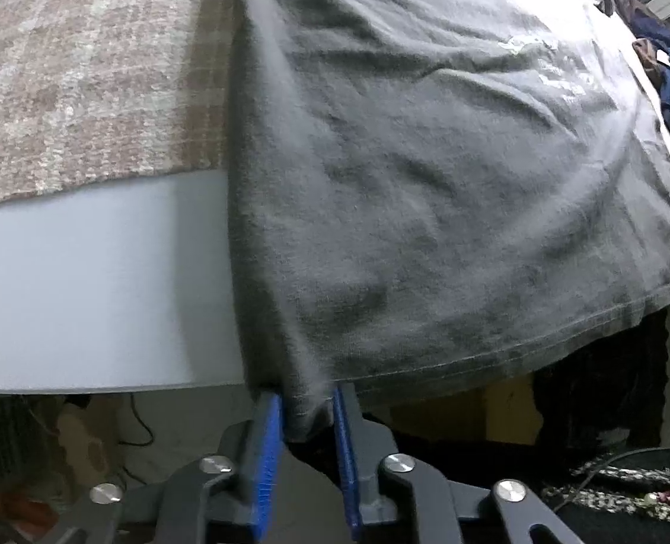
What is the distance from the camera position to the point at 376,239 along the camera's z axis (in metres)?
0.137

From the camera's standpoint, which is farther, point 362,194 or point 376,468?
point 362,194

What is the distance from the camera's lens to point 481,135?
0.161 meters

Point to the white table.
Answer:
(48, 281)

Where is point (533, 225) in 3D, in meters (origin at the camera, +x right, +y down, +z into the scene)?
(0.095, -0.023, 0.155)

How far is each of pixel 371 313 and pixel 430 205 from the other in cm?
5.3

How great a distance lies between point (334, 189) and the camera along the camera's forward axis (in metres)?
0.138

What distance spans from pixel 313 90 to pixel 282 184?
53 millimetres

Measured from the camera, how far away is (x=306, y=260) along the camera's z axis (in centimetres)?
12.6

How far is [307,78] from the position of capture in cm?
14.9

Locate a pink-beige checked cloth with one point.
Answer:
(18, 92)

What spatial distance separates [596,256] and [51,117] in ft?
0.944

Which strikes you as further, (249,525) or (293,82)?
(293,82)

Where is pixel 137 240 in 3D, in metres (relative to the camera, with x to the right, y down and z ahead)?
(-0.078, -0.014, 0.129)

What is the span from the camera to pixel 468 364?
13.3 cm

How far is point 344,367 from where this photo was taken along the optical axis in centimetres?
12.3

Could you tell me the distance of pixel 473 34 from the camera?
18.5 centimetres

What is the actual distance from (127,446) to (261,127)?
0.927 metres

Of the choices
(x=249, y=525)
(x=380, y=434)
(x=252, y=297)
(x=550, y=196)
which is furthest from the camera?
(x=550, y=196)

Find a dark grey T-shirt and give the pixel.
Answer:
(433,132)
